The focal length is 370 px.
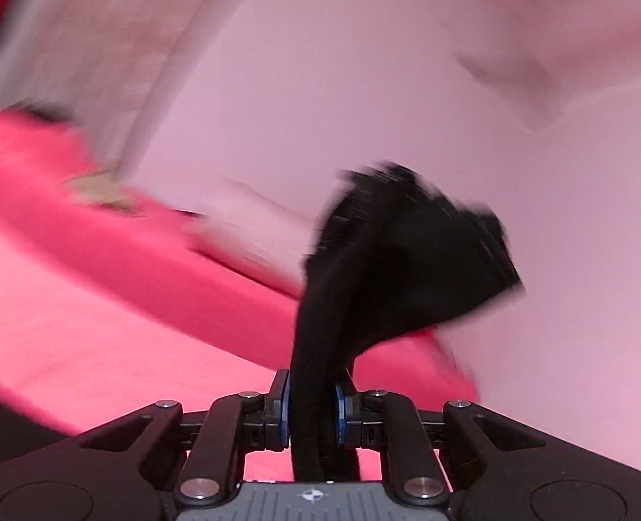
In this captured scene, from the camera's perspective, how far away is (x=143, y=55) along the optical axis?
58.80 inches

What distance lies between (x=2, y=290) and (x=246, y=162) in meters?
1.32

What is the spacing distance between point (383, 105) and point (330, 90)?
9.32 inches

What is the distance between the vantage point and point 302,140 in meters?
1.56

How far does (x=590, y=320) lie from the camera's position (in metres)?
0.80

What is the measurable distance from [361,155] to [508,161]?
26.83 inches

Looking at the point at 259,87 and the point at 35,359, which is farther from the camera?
the point at 259,87

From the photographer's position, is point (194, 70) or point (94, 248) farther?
point (194, 70)

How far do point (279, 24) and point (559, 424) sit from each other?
180.2cm

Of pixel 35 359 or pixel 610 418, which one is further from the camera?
pixel 610 418

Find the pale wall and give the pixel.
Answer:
[557,311]

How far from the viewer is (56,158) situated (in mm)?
1035

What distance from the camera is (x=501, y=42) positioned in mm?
1474

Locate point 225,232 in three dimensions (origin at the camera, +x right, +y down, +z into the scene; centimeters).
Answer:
(-25.0, -7.5, 98.5)

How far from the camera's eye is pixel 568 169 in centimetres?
111.8

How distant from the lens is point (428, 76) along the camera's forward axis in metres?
1.52

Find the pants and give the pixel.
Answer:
(405,270)

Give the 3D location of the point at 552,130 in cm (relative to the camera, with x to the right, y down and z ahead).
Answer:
(96.3, -56.3, 130.6)

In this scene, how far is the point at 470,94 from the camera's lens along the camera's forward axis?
1.53 m
